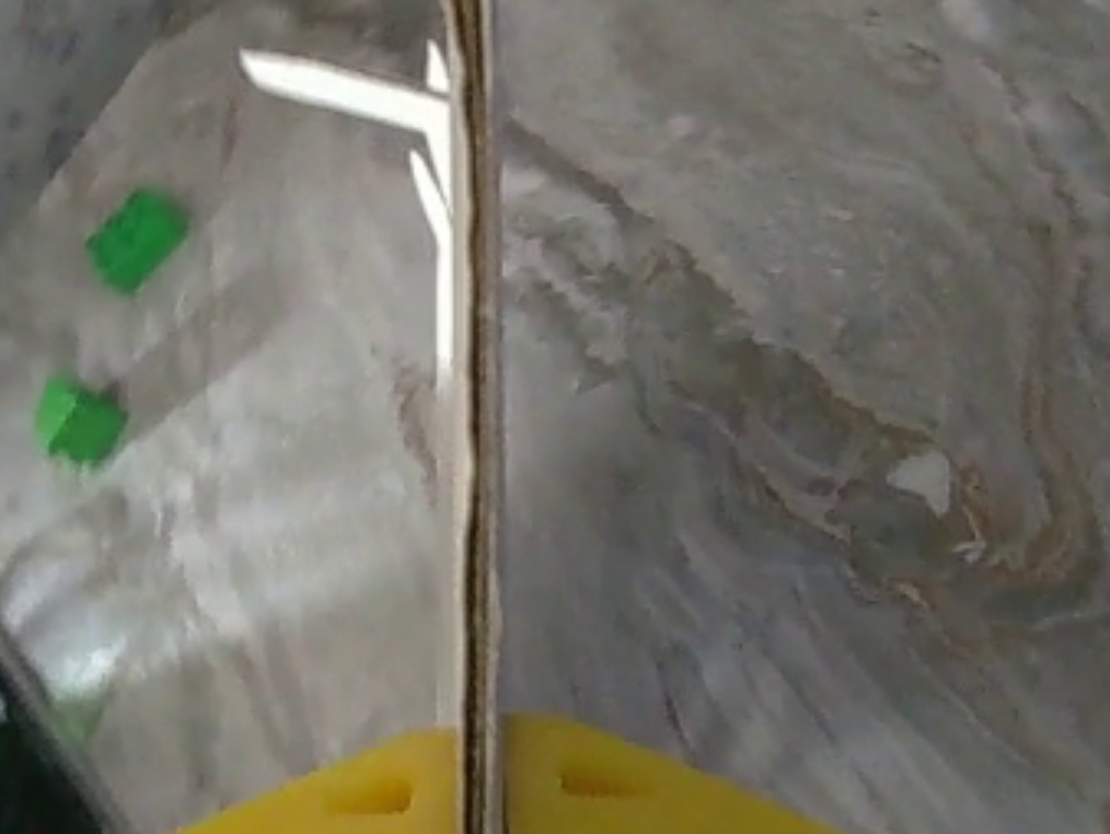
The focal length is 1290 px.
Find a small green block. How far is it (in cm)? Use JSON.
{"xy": [149, 228], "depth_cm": 65.7}
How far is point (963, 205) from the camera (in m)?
0.44
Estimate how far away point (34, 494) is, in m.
0.64
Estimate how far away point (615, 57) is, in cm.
55.4
